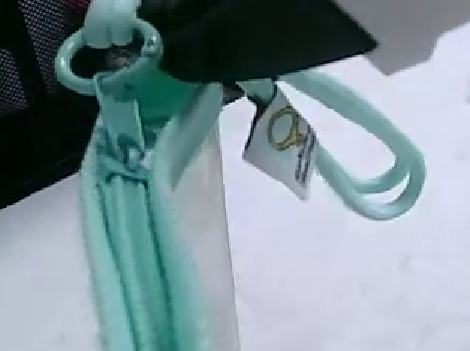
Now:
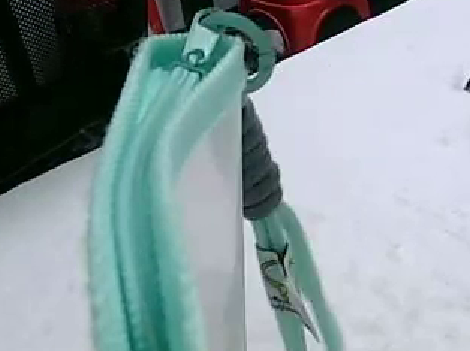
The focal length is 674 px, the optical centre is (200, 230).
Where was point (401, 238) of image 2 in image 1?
[414, 252]
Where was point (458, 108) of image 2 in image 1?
out of view
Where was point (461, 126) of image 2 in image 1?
out of view
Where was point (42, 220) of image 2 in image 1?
[53, 230]
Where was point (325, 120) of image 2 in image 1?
[336, 133]
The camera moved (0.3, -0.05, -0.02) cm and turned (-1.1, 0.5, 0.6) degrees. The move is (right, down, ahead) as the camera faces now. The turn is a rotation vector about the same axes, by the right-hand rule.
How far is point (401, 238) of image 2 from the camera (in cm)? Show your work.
In image 1: (414, 252)
Lens distortion: small
With the camera's turn undone = (414, 252) rotated by (1.1, -0.5, -0.6) degrees = (408, 237)
Parallax in x = 408 - 401 = 7 px, too small to triangulate
Depth ≈ 41.1 cm
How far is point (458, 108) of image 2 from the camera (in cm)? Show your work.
In image 1: out of view, so can't triangulate
Depth ≈ 51.8 cm
